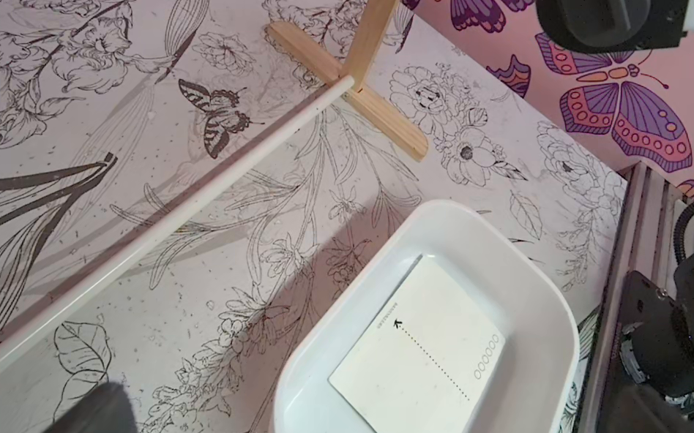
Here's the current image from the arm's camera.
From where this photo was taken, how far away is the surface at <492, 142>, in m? 0.591 meters.
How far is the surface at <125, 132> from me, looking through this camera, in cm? 43.1 centimeters.
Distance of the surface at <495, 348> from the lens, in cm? 44.3 centimeters.
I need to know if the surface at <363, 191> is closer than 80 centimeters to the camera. Yes.
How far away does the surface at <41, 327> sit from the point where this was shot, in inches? 12.9 inches.
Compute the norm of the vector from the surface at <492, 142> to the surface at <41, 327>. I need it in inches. 18.6 inches.
